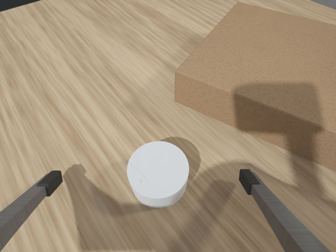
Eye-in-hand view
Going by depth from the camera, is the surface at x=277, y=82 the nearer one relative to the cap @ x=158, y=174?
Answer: Nope.
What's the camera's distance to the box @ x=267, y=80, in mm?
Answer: 139 mm.
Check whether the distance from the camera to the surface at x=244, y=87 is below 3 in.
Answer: Nope.
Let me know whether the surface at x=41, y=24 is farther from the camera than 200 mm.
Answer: Yep.
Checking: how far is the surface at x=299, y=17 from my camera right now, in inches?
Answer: 7.4 in.
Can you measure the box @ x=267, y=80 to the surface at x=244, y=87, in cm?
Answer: 1.8 cm.
